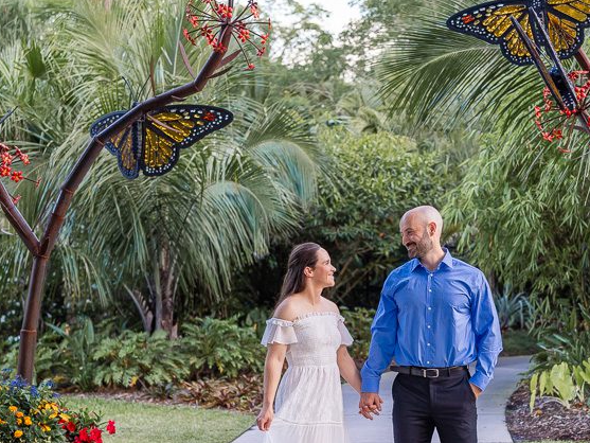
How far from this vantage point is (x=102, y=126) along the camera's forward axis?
692cm

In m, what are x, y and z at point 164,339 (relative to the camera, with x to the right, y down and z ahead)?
(-1.61, 1.46, 12.70)

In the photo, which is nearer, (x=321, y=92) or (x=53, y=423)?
(x=53, y=423)

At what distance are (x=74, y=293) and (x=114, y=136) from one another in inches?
235

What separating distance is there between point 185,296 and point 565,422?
6628 millimetres

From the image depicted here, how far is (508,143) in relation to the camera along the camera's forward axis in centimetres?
1041

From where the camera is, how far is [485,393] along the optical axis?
38.7 ft

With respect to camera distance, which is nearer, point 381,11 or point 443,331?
point 443,331

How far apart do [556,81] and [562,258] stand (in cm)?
537

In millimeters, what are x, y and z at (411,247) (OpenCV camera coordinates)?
(562, 125, 4866)

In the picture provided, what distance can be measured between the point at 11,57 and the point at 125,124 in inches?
312

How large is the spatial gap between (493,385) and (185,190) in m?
4.49

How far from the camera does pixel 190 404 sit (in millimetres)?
11960

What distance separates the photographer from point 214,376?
1290cm

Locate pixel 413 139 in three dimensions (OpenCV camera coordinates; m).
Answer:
(2.45, -1.70, 20.88)

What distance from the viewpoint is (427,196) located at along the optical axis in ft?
54.3

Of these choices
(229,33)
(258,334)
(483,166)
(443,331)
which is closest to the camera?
(443,331)

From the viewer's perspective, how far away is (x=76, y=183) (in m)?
6.97

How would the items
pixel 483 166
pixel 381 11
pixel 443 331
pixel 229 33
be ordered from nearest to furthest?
pixel 443 331 < pixel 229 33 < pixel 483 166 < pixel 381 11

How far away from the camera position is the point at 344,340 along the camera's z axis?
5.04 m

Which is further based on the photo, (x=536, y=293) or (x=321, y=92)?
(x=321, y=92)

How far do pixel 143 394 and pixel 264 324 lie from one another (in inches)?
100

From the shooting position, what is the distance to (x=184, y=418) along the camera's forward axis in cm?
1071
